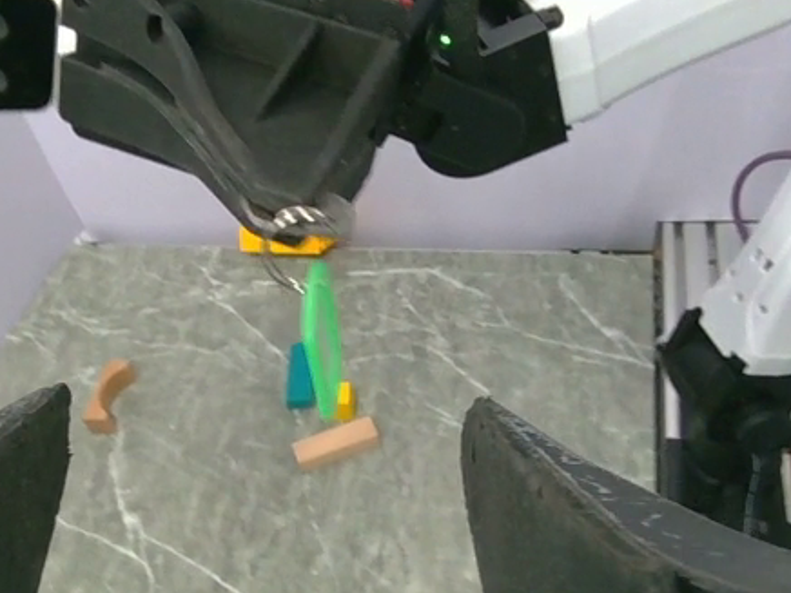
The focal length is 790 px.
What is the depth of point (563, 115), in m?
0.331
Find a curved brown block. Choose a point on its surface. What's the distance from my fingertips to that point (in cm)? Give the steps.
Where the fingertips would meet: at (263, 410), depth: about 14.9 cm
Curved brown block: at (107, 396), depth: about 80.1 cm
Forward = object depth - fingertip depth = 80.1 - 14.9 = 65.2 cm
Right of the fingertips: about -18.6 cm
Down from the fingertips: about 6.2 cm
Straight-line distance = sqrt(forward^2 + right^2 + down^2) = sqrt(65.2^2 + (-18.6)^2 + 6.2^2) = 68.1 cm
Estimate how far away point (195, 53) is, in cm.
21.9
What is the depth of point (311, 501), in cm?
67.3
